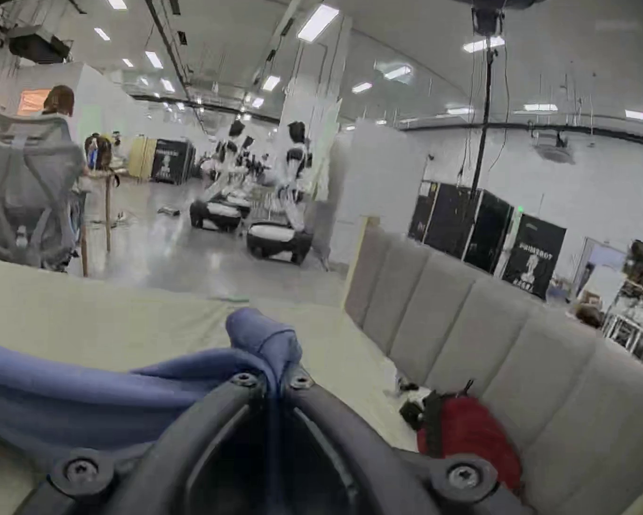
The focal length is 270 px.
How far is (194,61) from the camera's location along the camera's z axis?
5.554 metres

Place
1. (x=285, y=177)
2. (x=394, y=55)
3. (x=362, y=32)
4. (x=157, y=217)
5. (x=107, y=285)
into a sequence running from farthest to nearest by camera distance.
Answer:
(x=394, y=55) > (x=362, y=32) > (x=157, y=217) > (x=285, y=177) > (x=107, y=285)

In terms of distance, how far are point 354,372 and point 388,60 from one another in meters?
7.490

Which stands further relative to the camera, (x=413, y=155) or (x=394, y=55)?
(x=394, y=55)

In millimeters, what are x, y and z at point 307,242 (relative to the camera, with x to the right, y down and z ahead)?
(-152, -156, 2863)

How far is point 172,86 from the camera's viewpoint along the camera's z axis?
18.284ft

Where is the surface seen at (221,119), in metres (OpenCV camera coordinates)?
(-2.611, -3.746, 6.260)

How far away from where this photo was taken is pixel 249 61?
580.6 centimetres

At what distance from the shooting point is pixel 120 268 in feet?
5.588

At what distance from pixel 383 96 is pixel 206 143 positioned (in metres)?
4.943

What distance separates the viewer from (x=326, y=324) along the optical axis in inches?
34.64

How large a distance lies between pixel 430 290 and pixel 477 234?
3.431 m

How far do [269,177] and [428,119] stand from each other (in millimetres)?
6433

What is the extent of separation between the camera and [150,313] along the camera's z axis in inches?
25.02

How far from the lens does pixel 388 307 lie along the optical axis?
793 millimetres

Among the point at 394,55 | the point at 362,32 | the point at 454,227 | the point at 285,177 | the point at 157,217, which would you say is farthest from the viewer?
the point at 394,55

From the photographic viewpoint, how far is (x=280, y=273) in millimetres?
2529

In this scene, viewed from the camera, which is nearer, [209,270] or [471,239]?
[209,270]

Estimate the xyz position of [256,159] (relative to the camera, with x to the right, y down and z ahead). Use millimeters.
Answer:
(-637, -989, 2531)

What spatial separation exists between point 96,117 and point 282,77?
4769mm

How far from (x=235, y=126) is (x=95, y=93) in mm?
4711

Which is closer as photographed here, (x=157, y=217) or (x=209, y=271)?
(x=209, y=271)

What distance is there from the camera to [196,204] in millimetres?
3201
